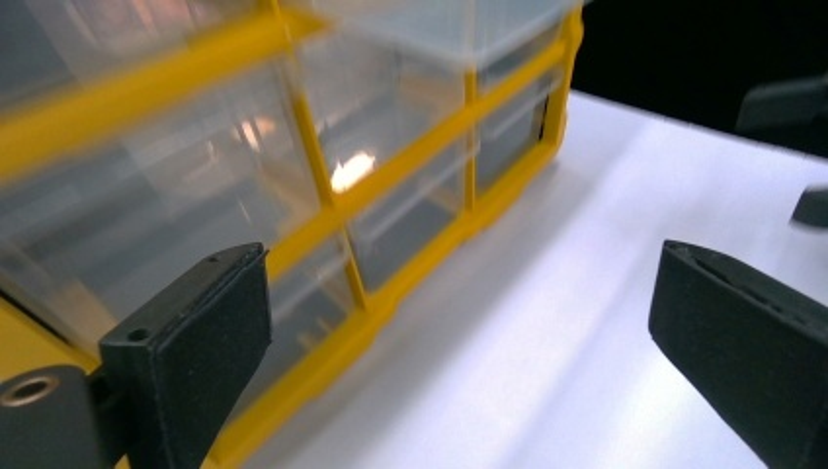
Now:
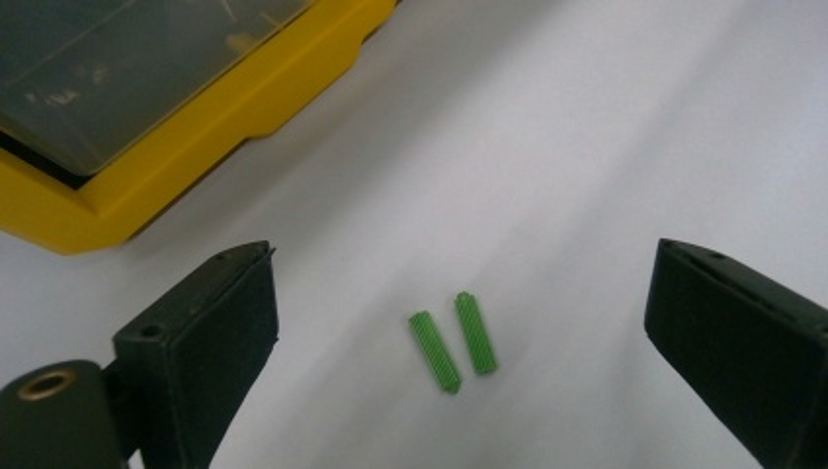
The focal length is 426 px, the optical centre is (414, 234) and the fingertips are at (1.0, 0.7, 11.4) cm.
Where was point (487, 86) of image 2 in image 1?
[454, 361]
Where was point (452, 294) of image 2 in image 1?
out of view
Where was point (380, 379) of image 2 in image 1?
out of view
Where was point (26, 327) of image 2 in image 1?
out of view
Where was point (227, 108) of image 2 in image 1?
[296, 386]
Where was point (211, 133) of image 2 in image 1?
[286, 403]
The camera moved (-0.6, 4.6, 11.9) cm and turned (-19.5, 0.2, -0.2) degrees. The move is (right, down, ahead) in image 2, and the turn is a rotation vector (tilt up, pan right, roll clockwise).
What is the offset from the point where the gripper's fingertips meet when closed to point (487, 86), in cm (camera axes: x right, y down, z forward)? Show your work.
In image 1: (454, 361)
Lens distortion: small
With the camera's turn undone = (454, 361) rotated by (19.5, -0.2, 0.2) degrees = (451, 213)
Shift in y = 213 − 86 = 127 px
Pixels from centre = 213 − 234 = -21 px
Depth = (focal length × move down − pixels from centre × move ahead) ÷ shift = (426 × 4.6 − (-21) × 11.9) ÷ 127 = (1959.6 − (-249.9)) ÷ 127 = 2209.5 ÷ 127 = 17.4 cm
Right of the camera = (x − centre x) × depth ÷ focal length = (487 − 414) × 17.4 ÷ 426 = 3.0 cm
Down from the camera = (y − centre y) × depth ÷ focal length = (86 − 234) × 17.4 ÷ 426 = -6.0 cm
Offset = (right, down, depth) − fingertips = (3.0, -6.0, 17.4) − (1.0, 0.7, 11.4) = (2.0, -6.7, 6.0) cm
Between the fingers? no
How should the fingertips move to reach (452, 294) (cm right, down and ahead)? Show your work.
In image 1: out of view, so can't triangulate
Depth by eye ≈ 14.0 cm
Right of the camera = (x − centre x) × depth ÷ focal length = (452 − 414) × 14.0 ÷ 426 = 1.2 cm
Down from the camera = (y − centre y) × depth ÷ focal length = (294 − 234) × 14.0 ÷ 426 = 2.0 cm
Offset = (right, down, depth) − fingertips = (1.2, 2.0, 14.0) − (1.0, 0.7, 11.4) = (0.2, 1.3, 2.6) cm
Between the fingers? no
